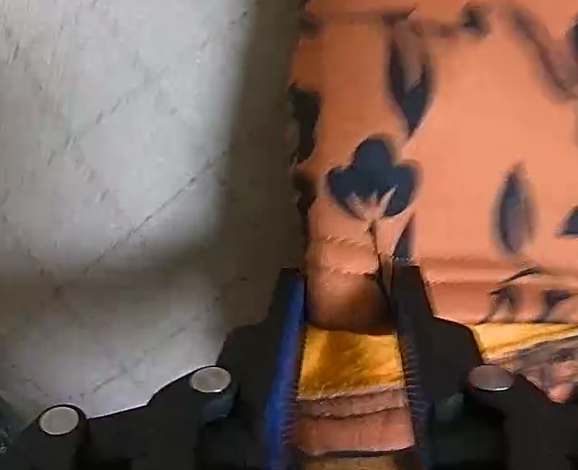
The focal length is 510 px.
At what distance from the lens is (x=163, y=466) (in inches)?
2.50

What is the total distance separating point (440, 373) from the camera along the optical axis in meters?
0.081

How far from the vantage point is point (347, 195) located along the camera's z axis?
12.6 cm

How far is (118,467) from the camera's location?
7.0 centimetres

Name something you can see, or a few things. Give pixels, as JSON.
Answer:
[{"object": "blurred orange garment", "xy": [506, 50]}]

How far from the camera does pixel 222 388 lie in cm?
8.0

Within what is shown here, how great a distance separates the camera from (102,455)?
70 mm

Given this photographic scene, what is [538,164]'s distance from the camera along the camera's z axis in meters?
0.141
